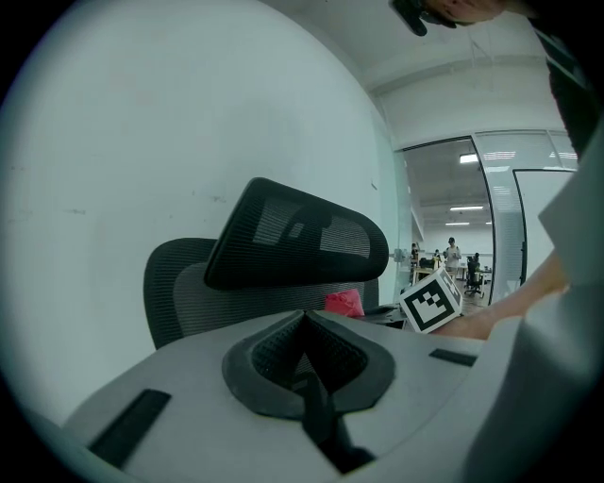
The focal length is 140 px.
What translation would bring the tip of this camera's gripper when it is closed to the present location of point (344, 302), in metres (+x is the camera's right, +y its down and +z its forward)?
(0.074, 0.066, 0.148)

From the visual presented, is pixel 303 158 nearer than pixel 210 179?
No

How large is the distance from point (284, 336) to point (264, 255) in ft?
0.378

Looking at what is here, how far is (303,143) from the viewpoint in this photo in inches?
16.12

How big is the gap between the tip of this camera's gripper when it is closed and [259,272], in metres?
0.095

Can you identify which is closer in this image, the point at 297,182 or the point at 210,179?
the point at 210,179

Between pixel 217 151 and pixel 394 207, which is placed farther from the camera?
pixel 394 207

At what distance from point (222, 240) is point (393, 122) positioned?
2.494m

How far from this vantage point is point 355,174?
0.627m

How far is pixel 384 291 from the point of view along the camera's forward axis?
744 millimetres

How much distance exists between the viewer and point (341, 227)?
11.41 inches

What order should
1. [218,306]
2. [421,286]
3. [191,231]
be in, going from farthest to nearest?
[191,231] → [218,306] → [421,286]

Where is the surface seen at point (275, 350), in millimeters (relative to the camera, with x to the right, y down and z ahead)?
(-16, 63, 69)

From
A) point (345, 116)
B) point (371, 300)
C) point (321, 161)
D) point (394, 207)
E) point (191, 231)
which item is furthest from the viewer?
point (394, 207)

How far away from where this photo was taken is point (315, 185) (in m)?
0.441

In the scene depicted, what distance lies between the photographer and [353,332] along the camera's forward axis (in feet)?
0.225

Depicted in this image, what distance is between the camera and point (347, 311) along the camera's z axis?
247mm

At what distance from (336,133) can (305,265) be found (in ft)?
2.054

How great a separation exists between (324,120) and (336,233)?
0.536 meters

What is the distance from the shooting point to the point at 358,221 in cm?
31.5

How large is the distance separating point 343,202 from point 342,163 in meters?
0.177

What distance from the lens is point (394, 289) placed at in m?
0.705

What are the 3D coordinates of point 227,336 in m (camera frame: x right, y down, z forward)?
(-0.041, 0.052, 0.064)

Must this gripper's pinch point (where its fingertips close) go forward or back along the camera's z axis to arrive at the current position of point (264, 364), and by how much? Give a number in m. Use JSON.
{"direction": "back", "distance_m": 0.050}

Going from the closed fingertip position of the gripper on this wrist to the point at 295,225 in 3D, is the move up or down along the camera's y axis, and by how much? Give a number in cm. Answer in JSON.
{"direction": "up", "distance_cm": 7.7}

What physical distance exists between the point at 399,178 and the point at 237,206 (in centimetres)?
149.0

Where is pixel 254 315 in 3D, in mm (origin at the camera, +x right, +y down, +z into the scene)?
(-80, 124, 214)
